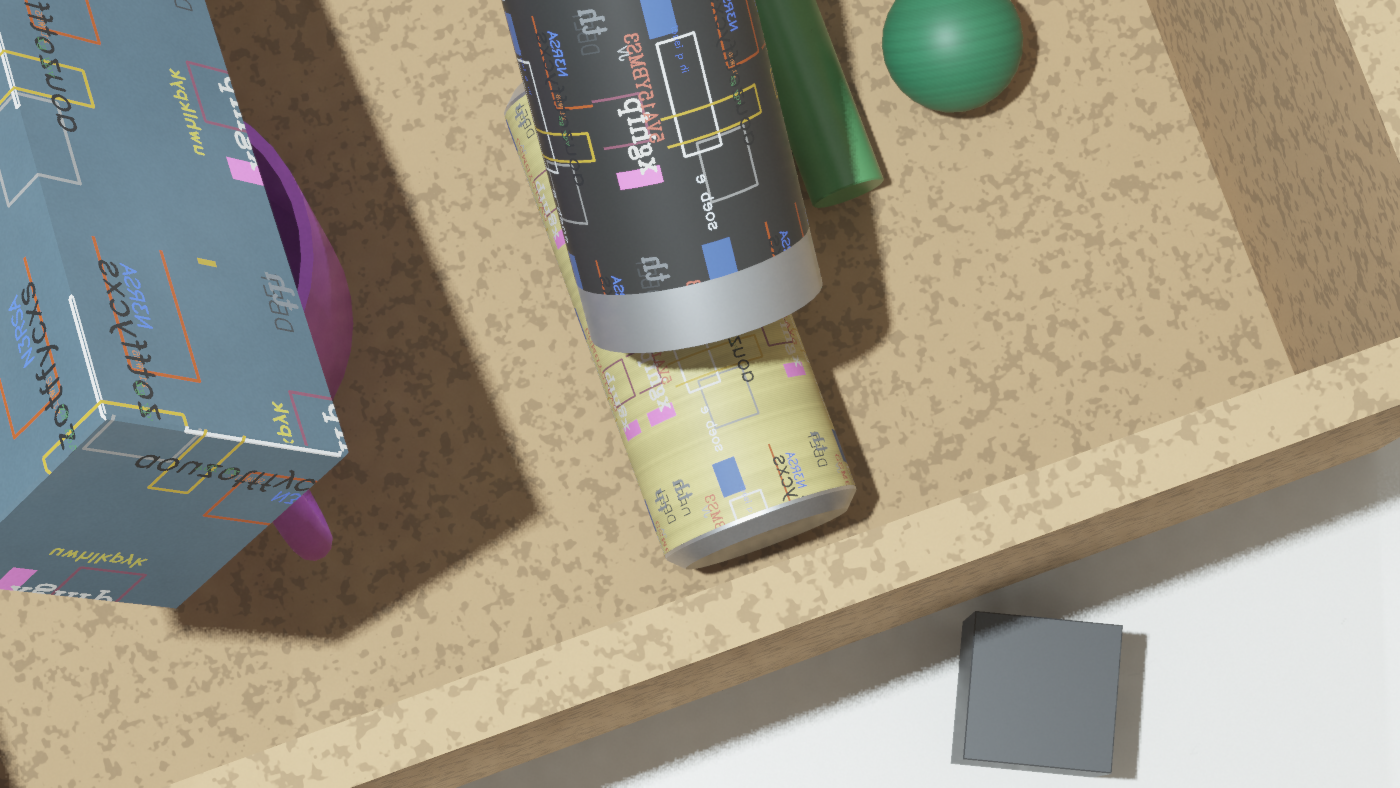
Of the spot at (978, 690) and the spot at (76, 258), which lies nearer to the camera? The spot at (76, 258).
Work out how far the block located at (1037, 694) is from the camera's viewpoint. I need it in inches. 32.5 inches.
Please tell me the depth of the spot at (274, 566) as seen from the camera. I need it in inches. 34.0 inches.
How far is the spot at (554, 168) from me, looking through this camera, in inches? 30.3 inches.
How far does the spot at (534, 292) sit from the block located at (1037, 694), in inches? 6.9 inches.
